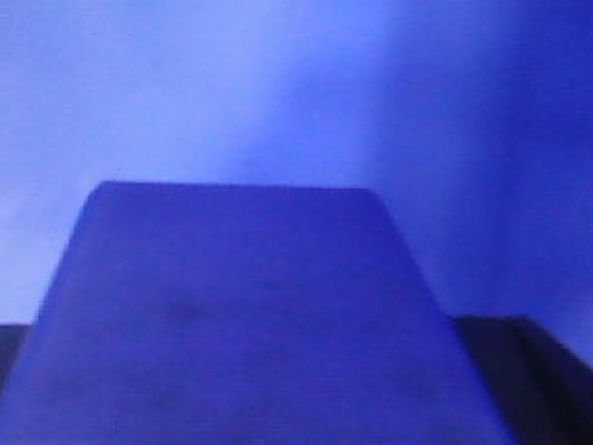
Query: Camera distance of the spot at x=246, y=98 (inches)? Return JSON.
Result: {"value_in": 8.3}
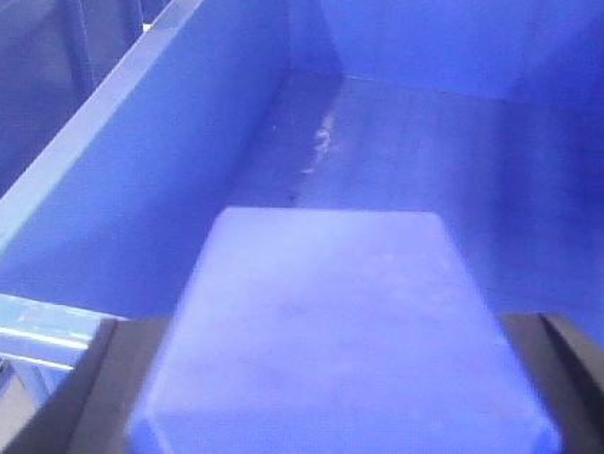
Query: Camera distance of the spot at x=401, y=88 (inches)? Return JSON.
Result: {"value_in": 26.0}
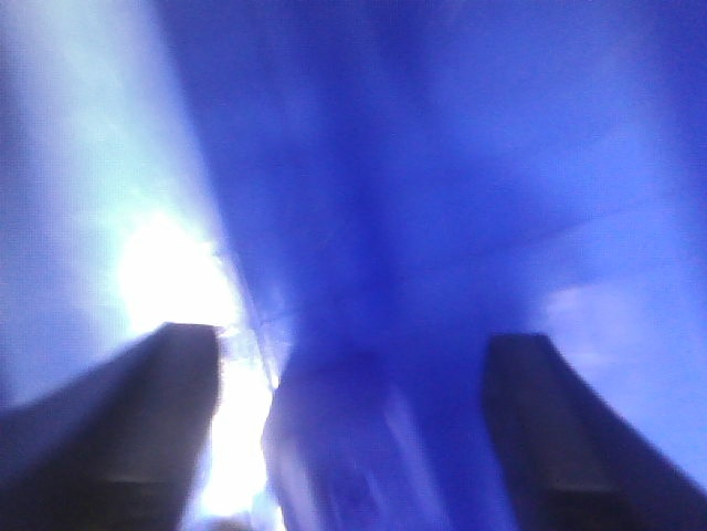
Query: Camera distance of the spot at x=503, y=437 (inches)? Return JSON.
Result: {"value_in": 3.6}
